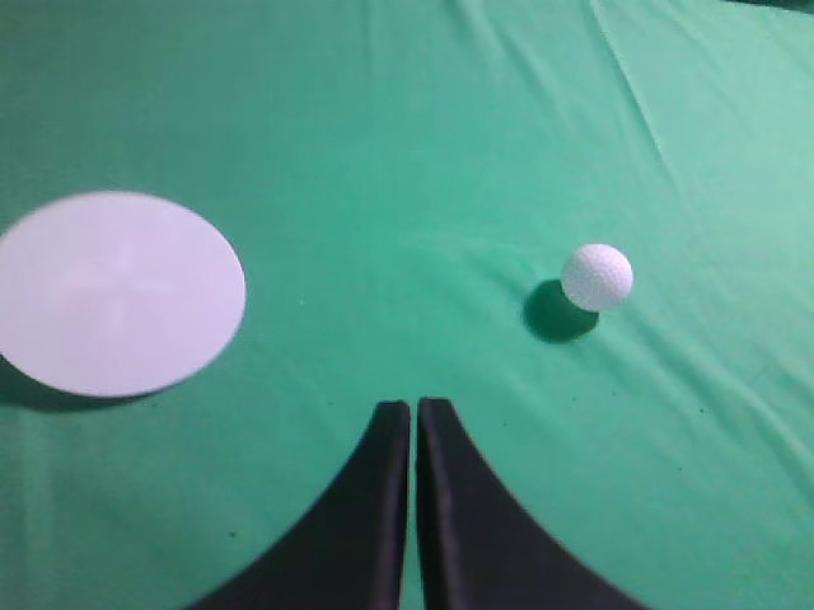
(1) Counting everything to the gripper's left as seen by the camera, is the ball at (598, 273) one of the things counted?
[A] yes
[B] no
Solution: B
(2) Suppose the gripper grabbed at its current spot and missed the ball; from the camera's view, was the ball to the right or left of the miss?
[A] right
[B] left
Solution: A
